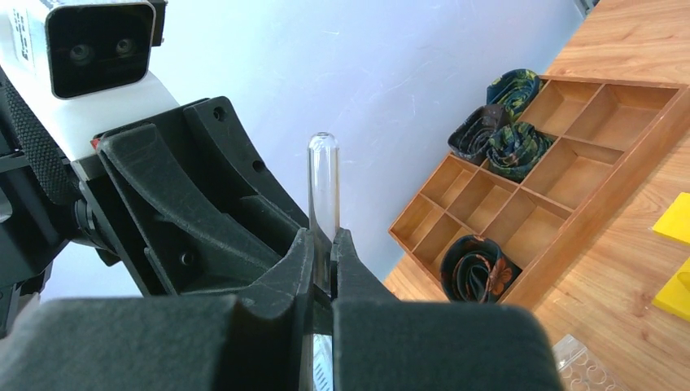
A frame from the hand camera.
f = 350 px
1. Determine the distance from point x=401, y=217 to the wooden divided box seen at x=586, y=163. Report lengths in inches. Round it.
11in
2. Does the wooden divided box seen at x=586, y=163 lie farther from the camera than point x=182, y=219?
yes
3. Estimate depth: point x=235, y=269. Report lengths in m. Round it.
0.15m
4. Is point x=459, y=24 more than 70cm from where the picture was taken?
no
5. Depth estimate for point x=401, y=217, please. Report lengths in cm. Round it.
62cm
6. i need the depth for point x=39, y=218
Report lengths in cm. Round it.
20cm
